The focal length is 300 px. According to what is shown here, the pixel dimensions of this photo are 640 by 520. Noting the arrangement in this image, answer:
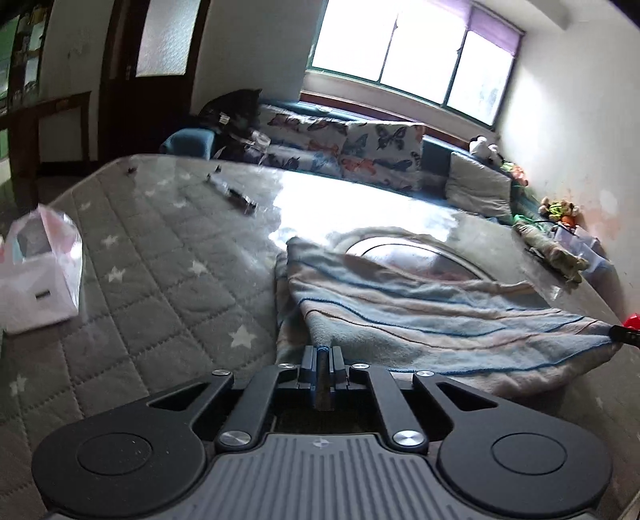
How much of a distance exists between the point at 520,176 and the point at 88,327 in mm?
2871

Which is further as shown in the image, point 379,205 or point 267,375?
point 379,205

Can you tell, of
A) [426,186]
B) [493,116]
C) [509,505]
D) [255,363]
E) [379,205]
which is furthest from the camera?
[493,116]

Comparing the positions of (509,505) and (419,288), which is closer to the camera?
(509,505)

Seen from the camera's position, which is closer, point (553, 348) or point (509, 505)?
point (509, 505)

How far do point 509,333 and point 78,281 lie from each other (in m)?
0.437

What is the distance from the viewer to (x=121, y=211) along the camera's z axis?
1.151ft

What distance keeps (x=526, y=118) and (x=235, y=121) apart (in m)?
2.657

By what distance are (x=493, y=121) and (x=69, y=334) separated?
3.608 m

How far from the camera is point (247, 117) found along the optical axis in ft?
5.450

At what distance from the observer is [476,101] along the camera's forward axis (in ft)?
7.910

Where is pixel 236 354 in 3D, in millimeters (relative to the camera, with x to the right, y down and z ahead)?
(-68, 58, 226)

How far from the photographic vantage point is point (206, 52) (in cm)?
152.8

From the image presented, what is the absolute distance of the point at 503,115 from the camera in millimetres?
2405

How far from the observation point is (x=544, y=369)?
211 mm

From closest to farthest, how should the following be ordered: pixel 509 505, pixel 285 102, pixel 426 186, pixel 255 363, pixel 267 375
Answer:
pixel 509 505 → pixel 267 375 → pixel 255 363 → pixel 285 102 → pixel 426 186

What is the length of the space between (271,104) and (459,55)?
2.047 metres

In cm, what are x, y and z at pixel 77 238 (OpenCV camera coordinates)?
(-27.4, -4.7, 24.8)

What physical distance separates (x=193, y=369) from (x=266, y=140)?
165.6 centimetres

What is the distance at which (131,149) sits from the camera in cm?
197.8

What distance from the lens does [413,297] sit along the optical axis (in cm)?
31.0

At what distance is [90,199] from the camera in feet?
1.183

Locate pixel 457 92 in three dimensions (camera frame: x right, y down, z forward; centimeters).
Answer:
(137.5, -193.0, 237.6)
